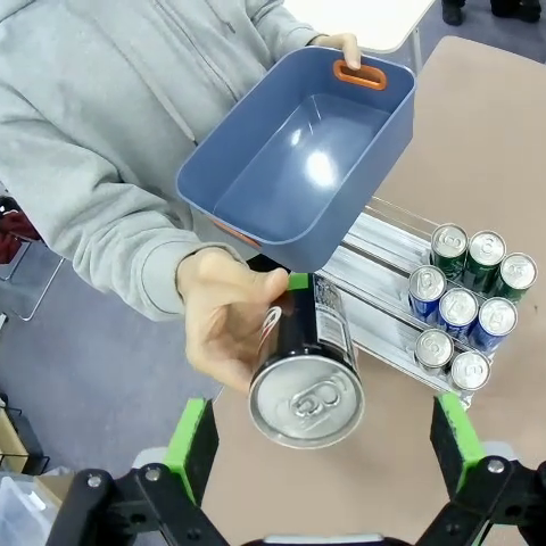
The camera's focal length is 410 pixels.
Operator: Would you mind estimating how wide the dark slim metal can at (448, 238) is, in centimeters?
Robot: I'd estimate 4.8 centimeters.
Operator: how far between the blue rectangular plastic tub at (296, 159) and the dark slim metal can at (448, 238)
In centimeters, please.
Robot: About 23.6 centimeters apart.
